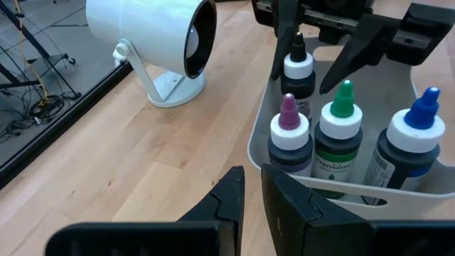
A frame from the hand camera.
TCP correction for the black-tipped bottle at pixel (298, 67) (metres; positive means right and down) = [0.054, -0.037]
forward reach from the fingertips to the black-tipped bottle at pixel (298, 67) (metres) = 0.124
